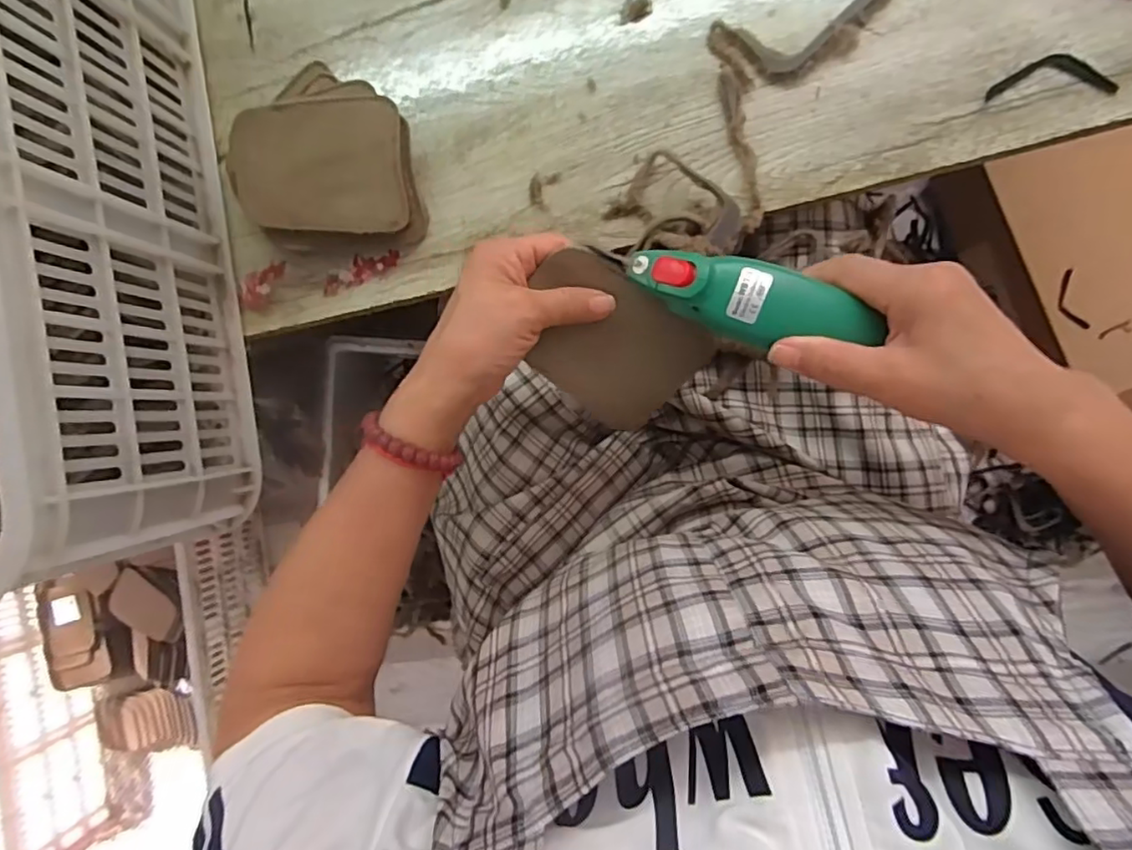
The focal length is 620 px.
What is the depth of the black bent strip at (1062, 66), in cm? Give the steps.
Edge pixels: (984, 95), (1118, 86)
True span ≈ 8.6 cm
Apparent span = √((1118 − 984)² + (95 − 86)²) = 134 px
Depth = focal length × true span / apparent span = 620 × 8.6 / 134 = 39.8 cm
